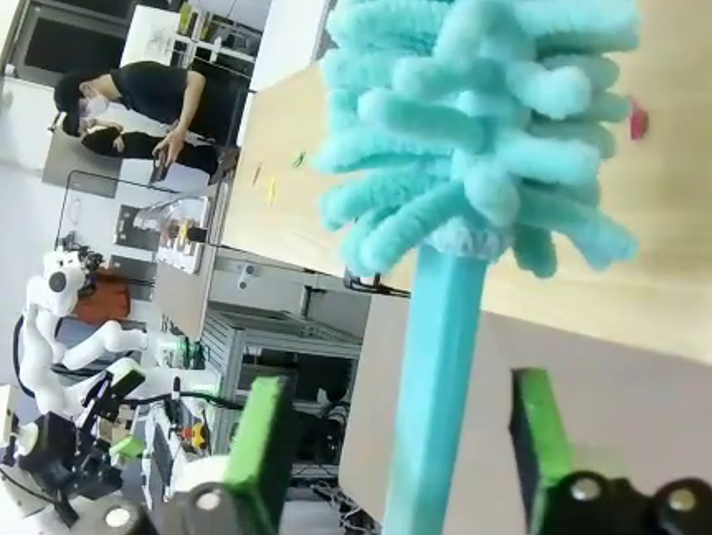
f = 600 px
The z-distance from the camera to the point at 349,382 is 265 cm.
From the viewpoint, the point at 248,28 is farther than the point at 192,385 by approximately 249 cm.
Comparing the point at 113,20 and the point at 324,316, the smaller distance from the camera belongs to the point at 324,316.
Comparing how far the point at 339,492 and the point at 156,18 are from the camera, the farther is the point at 156,18.
The direct distance between the point at 339,492 and the point at 192,385 works out to 85 cm.
